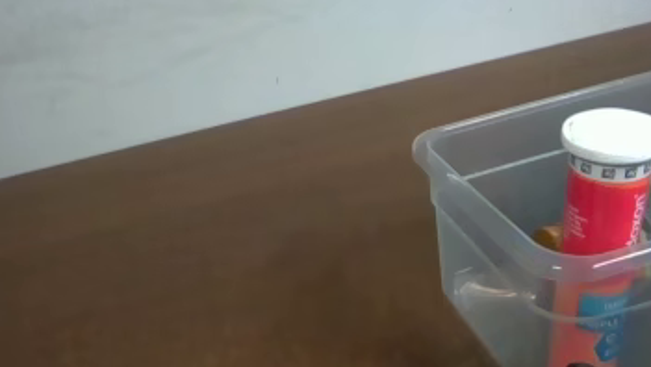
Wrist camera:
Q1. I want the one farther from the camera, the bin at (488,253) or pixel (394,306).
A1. Seen from the camera, of the bin at (488,253) and pixel (394,306) the further one is pixel (394,306).

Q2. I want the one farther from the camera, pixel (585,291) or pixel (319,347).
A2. Seen from the camera, of pixel (585,291) and pixel (319,347) the further one is pixel (319,347).

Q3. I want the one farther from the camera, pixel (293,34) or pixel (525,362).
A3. Seen from the camera, of pixel (293,34) and pixel (525,362) the further one is pixel (293,34).

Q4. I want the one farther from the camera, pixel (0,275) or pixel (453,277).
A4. Seen from the camera, of pixel (0,275) and pixel (453,277) the further one is pixel (0,275).

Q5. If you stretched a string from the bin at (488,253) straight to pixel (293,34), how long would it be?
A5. The actual distance between the bin at (488,253) and pixel (293,34) is close to 39.1 cm.

